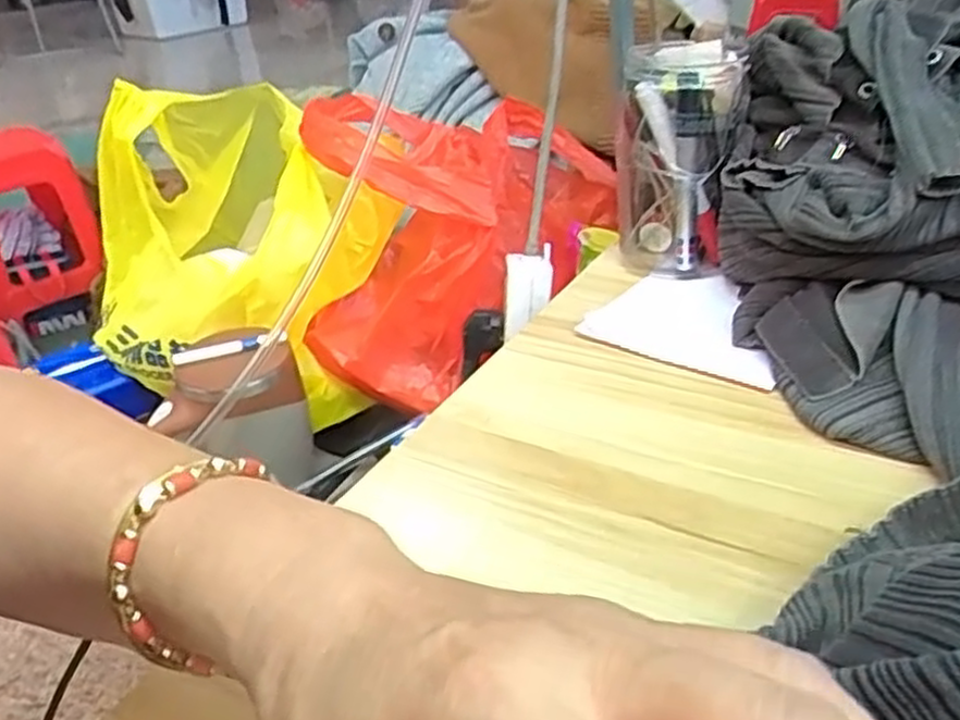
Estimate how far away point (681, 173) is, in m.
0.548
